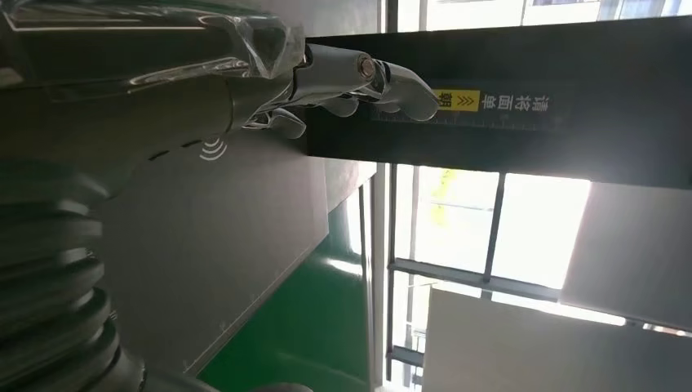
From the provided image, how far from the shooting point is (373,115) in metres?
0.39
